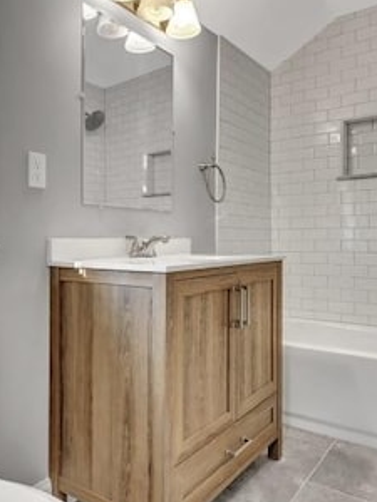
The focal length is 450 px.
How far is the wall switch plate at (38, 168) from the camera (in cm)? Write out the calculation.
Opposite edges: (37, 151), (37, 189)
True span ~ 13.0 cm
Span in pixels = 189 - 151 = 38 px
Distance from the camera = focal length * true span / span in pixels = 450 * 13.0 / 38 = 153.9 cm
